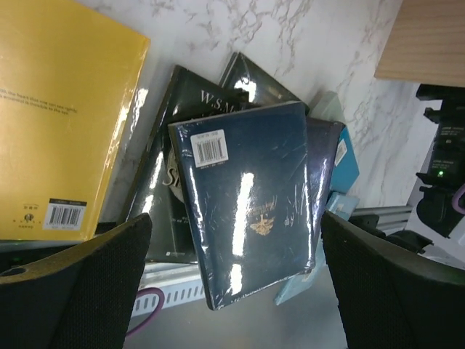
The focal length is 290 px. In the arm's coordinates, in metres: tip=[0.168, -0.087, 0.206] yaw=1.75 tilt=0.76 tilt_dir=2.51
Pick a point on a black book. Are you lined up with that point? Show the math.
Black book: pixel (243, 159)
Where the gripper would land if lowered vertically: (129, 135)
Offset right in the picture ≈ 0.094 m
Offset up in the picture ≈ -0.025 m
Picture right, in the arm's axes = (cos(yaw), sin(yaw)) = (cos(1.75), sin(1.75)) = (-0.178, 0.984)
Picture up, in the arm's axes = (-sin(yaw), cos(yaw)) = (-0.984, -0.178)
Move = offset right · picture right + offset up · picture up = 0.094 · (-0.178, 0.984) + (-0.025) · (-0.984, -0.178) = (0.008, 0.097) m
Goal = tip + move = (0.168, -0.087) + (0.008, 0.097) = (0.176, 0.010) m
Length of the move = √(0.008² + 0.097²) = 0.097 m
Lined up (within 0.02 m)? 0.097 ≥ 0.02, so no
